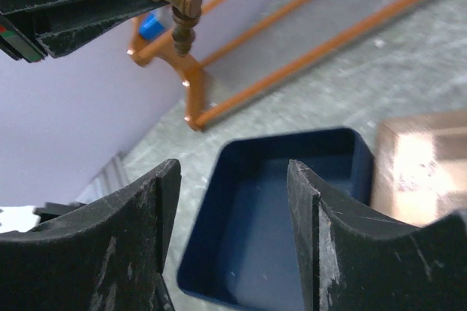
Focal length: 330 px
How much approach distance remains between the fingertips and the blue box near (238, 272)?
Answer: 0.031 m.
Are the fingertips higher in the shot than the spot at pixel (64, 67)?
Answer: No.
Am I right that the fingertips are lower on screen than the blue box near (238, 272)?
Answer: No.
